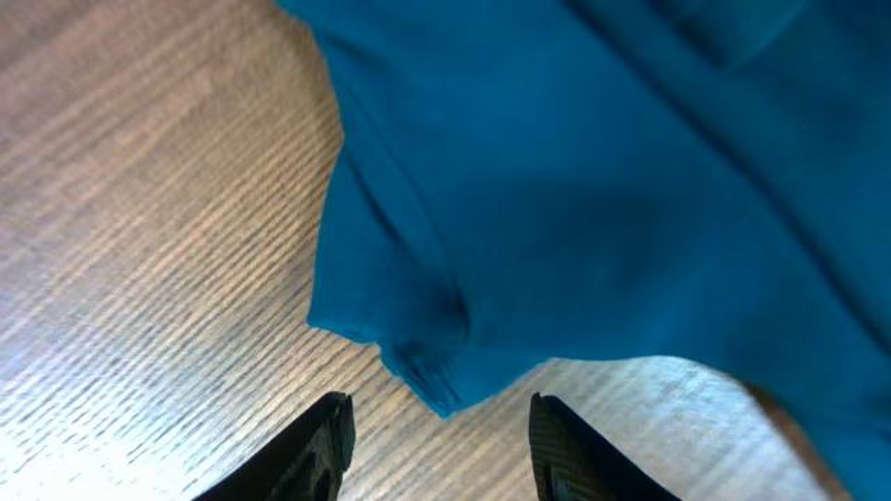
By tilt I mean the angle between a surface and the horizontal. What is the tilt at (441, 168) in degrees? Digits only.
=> 4
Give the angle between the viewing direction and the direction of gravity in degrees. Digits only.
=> 8
